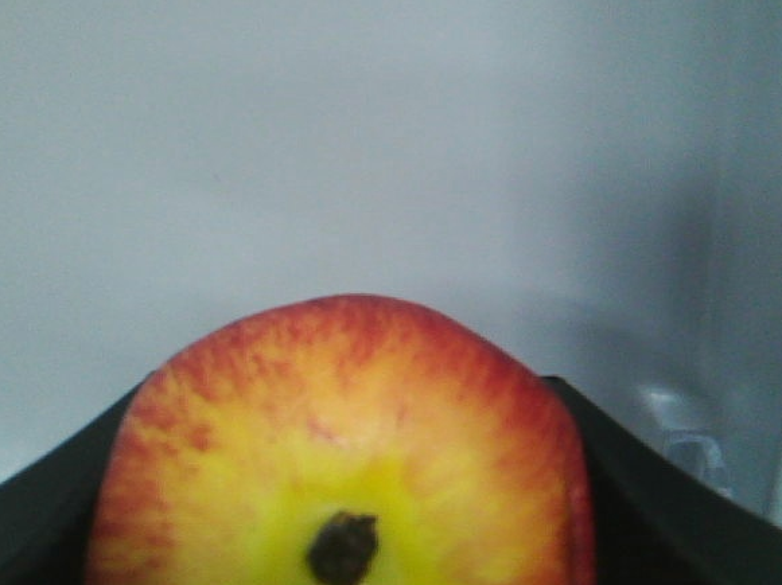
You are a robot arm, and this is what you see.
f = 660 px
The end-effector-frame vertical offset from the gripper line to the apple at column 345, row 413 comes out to 2.5 centimetres up.
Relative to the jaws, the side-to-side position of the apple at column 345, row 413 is 0.2 centimetres left.
